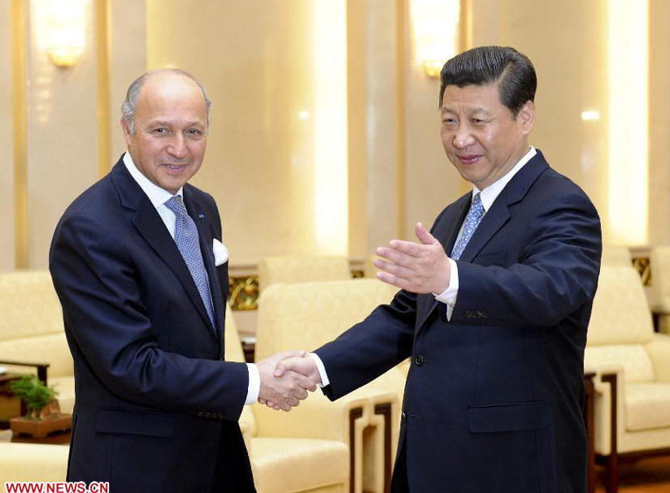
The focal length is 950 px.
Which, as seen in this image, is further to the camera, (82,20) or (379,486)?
(82,20)

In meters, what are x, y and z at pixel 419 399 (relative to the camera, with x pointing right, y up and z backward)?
(0.21, -0.37, -2.33)

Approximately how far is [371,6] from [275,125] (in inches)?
48.4

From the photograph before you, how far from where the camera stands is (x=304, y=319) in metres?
4.85

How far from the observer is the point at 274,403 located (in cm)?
263

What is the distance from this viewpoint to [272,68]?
7.79 metres

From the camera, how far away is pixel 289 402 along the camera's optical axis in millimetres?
2690

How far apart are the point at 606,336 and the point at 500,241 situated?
3.84m

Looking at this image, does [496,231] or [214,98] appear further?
[214,98]

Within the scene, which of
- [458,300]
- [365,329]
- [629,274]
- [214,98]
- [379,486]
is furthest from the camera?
[214,98]

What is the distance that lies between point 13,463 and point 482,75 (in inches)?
83.4

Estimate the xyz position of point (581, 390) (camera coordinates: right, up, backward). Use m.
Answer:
(0.61, -0.35, -2.34)

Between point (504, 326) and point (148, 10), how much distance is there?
19.1 ft

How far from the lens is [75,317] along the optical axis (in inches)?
86.2

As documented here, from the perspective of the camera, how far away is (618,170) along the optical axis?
9040 mm

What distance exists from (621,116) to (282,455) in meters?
6.15

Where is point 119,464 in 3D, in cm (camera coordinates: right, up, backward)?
(-49, -50, -216)

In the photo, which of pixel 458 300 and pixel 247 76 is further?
pixel 247 76

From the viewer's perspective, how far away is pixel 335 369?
273 cm

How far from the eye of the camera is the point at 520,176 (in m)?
2.36

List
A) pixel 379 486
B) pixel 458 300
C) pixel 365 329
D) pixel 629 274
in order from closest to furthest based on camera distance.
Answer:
pixel 458 300, pixel 365 329, pixel 379 486, pixel 629 274

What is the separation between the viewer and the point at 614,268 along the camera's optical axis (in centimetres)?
606
